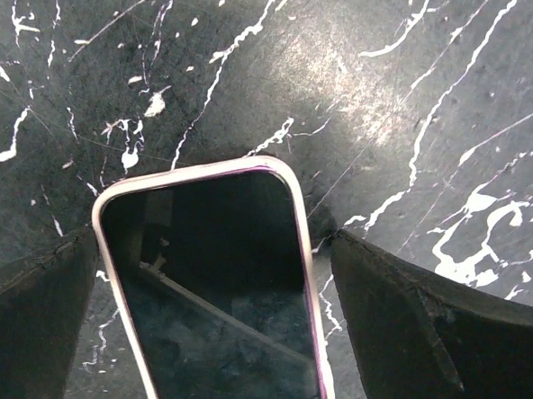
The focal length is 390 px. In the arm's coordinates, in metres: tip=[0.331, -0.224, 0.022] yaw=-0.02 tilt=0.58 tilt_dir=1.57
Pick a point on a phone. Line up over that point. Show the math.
Phone: at (201, 226)
Spot straight below the gripper: (212, 238)
Offset right in the image ≈ -0.004 m
Offset up in the image ≈ 0.007 m
Image right, in the arm's axes = (cos(yaw), sin(yaw)) = (cos(-0.02), sin(-0.02)) = (1.000, -0.020)
Image up, in the arm's axes = (-sin(yaw), cos(yaw)) = (0.020, 1.000)
Move = offset right · image right + offset up · image up = -0.004 · (1.000, -0.020) + 0.007 · (0.020, 1.000) = (-0.004, 0.007) m
Goal = tip + move = (0.331, -0.224) + (-0.004, 0.007) = (0.327, -0.217) m
Length of the move = √((-0.004)² + 0.007²) = 0.008 m
Lined up to begin with (within 0.02 m)? 0.008 < 0.02, so yes
